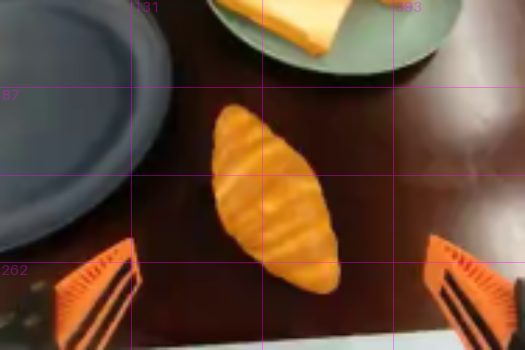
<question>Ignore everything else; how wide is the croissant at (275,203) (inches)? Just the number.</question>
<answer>2.6</answer>
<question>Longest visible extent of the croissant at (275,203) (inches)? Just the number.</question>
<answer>4.7</answer>
